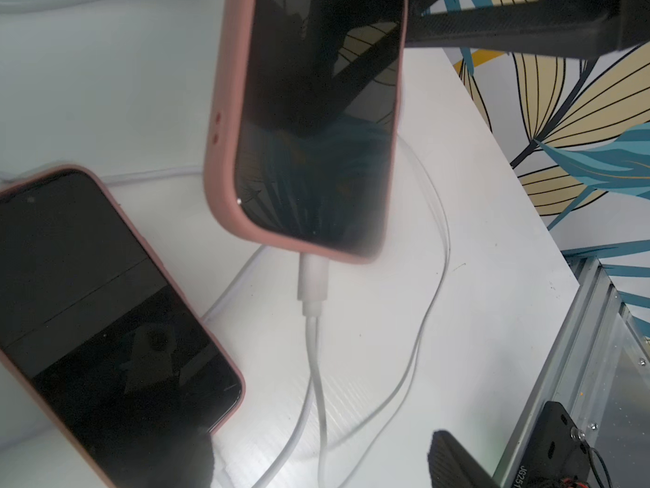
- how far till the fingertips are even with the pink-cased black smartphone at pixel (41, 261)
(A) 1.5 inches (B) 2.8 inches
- B
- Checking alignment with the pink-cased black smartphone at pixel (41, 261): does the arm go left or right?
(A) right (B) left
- B
